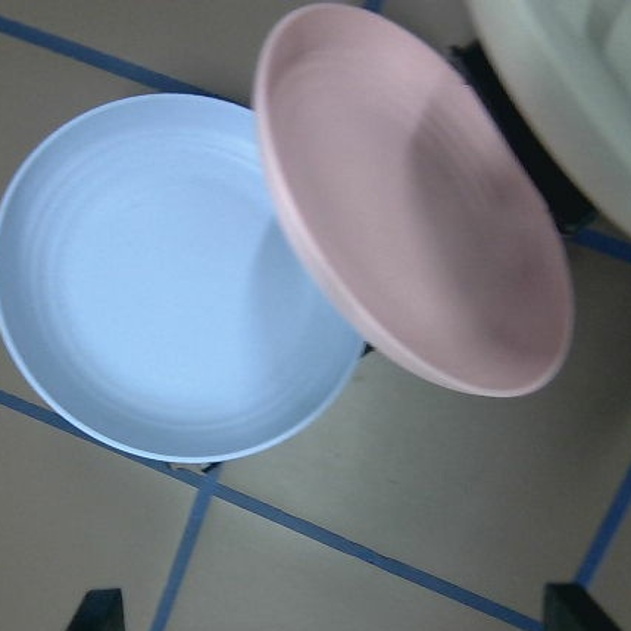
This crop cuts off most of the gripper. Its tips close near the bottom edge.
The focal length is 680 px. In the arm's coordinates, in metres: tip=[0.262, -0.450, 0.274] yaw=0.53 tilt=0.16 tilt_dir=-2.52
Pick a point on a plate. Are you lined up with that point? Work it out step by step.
Plate: pixel (159, 312)
Going straight down, the gripper lands at: (369, 389)
Error right in the image: about -0.117 m
Error up in the image: about 0.054 m
Image right, in the arm's axes = (cos(yaw), sin(yaw)) = (cos(0.53), sin(0.53)) = (0.863, 0.506)
Image up, in the arm's axes = (-sin(yaw), cos(yaw)) = (-0.506, 0.863)
Move = error right * image right + error up * image up = -0.117 * (0.863, 0.506) + 0.054 * (-0.506, 0.863) = (-0.128, -0.013) m
Target = tip + move = (0.262, -0.450) + (-0.128, -0.013) = (0.134, -0.463) m
Length of the move = sqrt((-0.128)^2 + (-0.013)^2) = 0.129 m
Lined up (within 0.02 m)? 0.129 >= 0.02, so no
